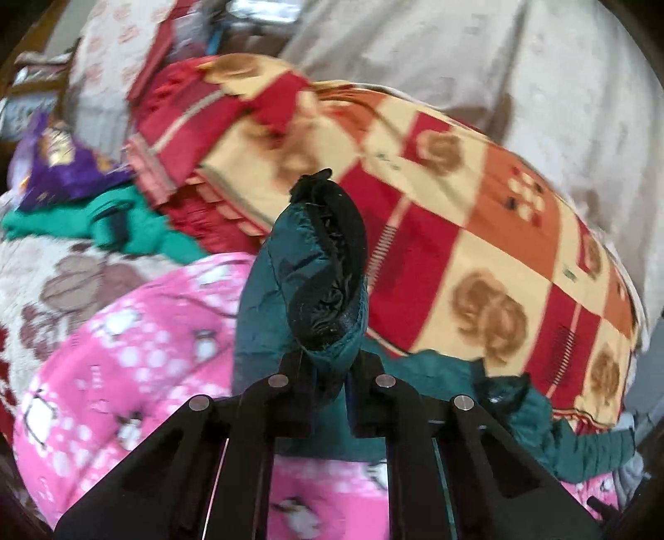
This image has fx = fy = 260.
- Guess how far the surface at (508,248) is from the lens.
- 44.5 centimetres.
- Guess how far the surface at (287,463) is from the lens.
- 20.9 centimetres.
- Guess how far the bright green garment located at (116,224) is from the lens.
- 22.8 centimetres.
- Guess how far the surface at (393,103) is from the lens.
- 49.8 centimetres.
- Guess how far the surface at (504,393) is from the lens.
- 38.8 centimetres.
